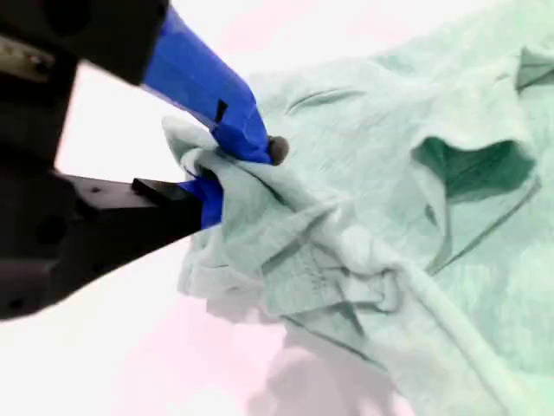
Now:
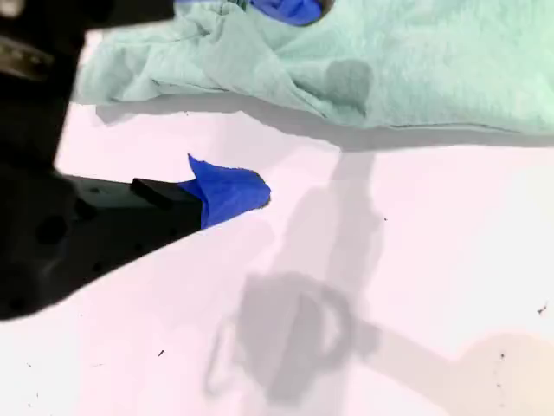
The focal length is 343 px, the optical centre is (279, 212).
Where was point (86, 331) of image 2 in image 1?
out of view
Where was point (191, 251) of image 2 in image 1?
out of view
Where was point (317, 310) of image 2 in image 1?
out of view
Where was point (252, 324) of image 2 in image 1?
out of view
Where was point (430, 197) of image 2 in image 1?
out of view
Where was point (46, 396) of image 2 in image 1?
out of view
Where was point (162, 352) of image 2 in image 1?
out of view
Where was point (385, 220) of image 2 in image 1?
out of view
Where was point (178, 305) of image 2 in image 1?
out of view
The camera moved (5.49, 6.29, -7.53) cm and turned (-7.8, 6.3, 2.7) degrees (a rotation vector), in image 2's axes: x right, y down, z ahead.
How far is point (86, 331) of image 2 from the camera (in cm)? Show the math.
Match in image 1: out of view, so can't triangulate
Depth by eye ≈ 23.6 cm
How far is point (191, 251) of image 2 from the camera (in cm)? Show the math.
Match in image 1: out of view, so can't triangulate
Depth by eye ≈ 18.7 cm
